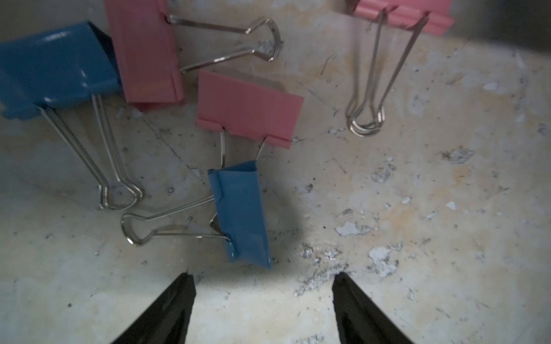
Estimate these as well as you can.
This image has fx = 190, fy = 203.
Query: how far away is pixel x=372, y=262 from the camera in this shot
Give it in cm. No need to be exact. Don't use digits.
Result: thirteen centimetres
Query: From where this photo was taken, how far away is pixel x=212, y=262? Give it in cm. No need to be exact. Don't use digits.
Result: twelve centimetres
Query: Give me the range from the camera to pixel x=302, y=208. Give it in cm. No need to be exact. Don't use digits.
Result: twelve centimetres
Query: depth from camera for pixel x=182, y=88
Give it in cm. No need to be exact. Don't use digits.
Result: nine centimetres
